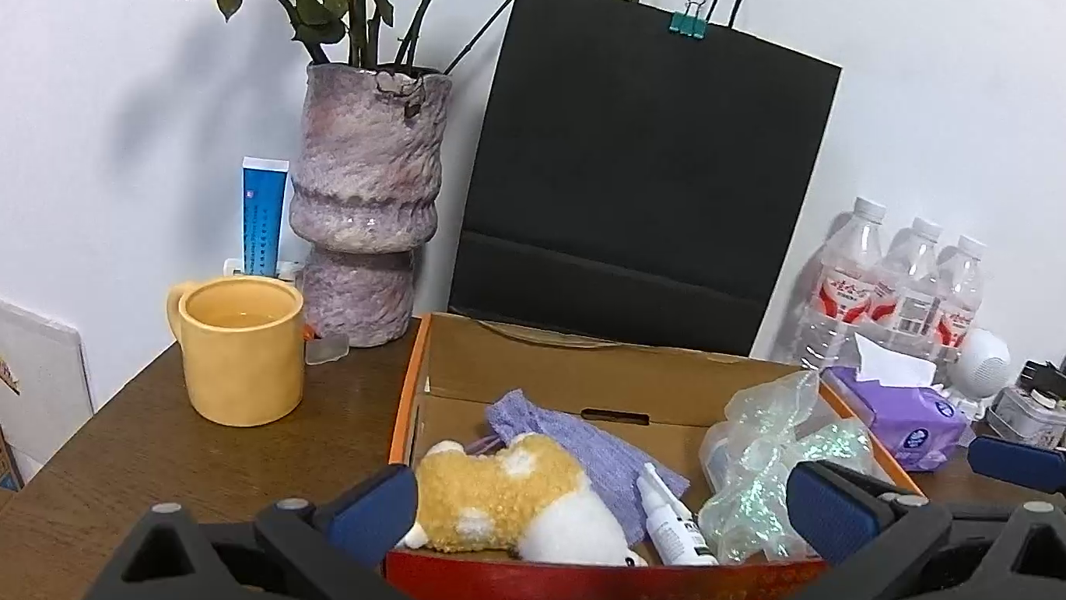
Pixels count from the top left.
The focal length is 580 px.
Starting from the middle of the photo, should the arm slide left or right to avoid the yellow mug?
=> Right
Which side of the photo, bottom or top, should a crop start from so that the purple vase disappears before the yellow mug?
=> Top
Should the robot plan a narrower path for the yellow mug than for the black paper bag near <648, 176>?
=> Yes
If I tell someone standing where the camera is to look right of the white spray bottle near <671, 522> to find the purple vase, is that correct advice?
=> No
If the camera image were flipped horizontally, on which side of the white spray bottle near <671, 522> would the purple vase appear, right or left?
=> Right
